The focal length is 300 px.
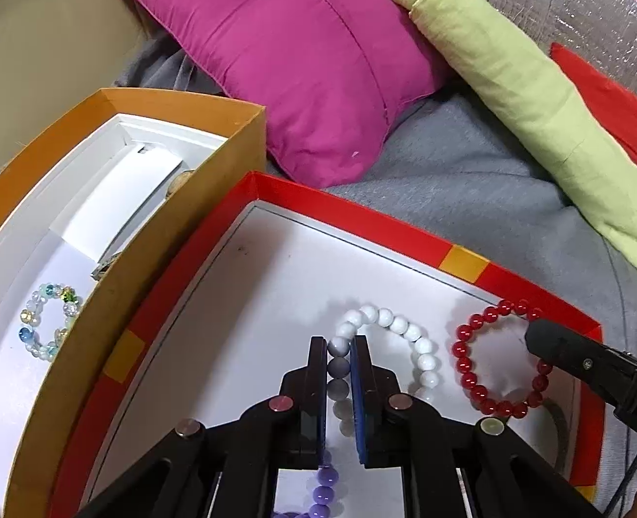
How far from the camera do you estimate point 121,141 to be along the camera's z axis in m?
0.205

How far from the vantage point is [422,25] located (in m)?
0.222

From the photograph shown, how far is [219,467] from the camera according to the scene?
6.1 centimetres

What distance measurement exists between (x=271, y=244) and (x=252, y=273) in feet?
0.074

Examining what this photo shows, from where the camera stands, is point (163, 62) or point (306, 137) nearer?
point (306, 137)

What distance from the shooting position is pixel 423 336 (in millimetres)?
146

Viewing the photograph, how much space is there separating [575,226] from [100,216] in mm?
469

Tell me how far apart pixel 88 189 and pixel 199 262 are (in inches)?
5.36

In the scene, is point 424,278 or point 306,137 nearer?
point 424,278

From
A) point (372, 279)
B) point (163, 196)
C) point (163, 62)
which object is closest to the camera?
point (372, 279)

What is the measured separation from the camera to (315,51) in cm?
19.3

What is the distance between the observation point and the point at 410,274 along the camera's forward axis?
0.573 ft

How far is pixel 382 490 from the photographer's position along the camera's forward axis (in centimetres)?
10.5

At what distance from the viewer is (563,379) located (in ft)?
0.462

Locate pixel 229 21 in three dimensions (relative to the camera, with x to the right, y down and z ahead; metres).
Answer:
(-0.074, -0.189, 0.175)

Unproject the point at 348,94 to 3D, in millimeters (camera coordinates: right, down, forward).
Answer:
(22, -129, 209)

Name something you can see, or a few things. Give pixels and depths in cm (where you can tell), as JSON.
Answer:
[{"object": "white insert", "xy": [114, 197], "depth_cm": 18.2}, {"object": "red box", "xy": [471, 265], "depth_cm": 15.8}, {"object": "orange box", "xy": [156, 239], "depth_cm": 12.3}, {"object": "white bracelet", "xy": [395, 324]}, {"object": "crystal bracelet", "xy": [49, 321]}]
